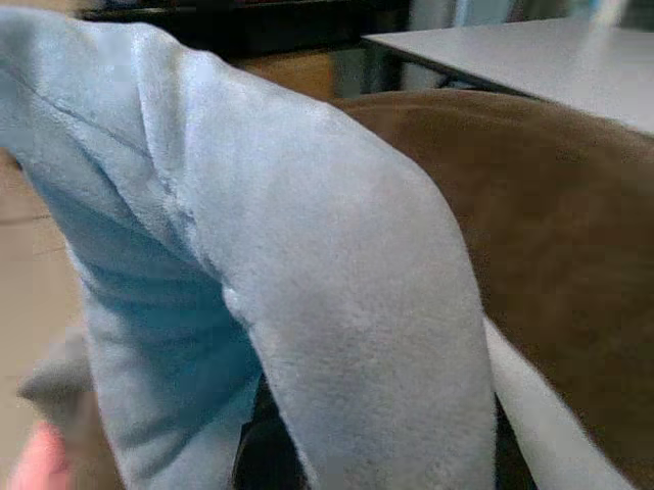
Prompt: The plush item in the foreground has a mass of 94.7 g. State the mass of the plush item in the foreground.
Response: The plush item in the foreground has a mass of 94.7 g.

Prompt: Tell me the distance from the camera to the pillow at x=337, y=305. Answer in a sentence.
Response: Along the camera's viewing axis, the pillow at x=337, y=305 is 0.057 m out.

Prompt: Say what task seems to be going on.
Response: A soft, plush item seems to be being handled or picked up, though the exact task isn't clear.

Prompt: How far is pixel x=171, y=325 from me, looking through this camera? Answer in a sentence.
Response: From the lens, pixel x=171, y=325 is about 0.112 m away.

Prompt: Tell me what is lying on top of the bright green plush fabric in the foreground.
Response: The plush fabric is pale blue and grey, not green.

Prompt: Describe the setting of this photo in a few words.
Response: Indoors, with a tabletop behind

Prompt: From this vantage point, how far off is pixel x=43, y=50? Answer in a sentence.
Response: The estimated depth of pixel x=43, y=50 from the camera is 0.083 m.

Prompt: Compute the depth of pixel x=264, y=201 in camera coordinates. Answer in a sentence.
Response: In camera coordinates, pixel x=264, y=201 has a depth of 0.063 m.

